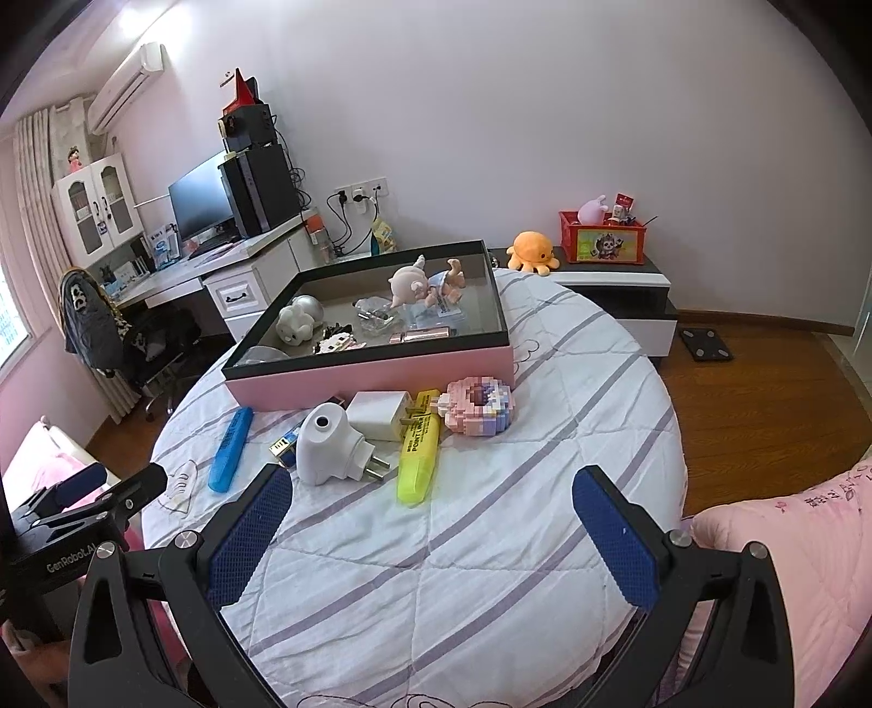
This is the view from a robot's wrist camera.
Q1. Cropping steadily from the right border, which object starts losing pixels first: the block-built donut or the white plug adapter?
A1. the block-built donut

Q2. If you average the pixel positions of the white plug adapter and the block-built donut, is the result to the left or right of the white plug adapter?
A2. right

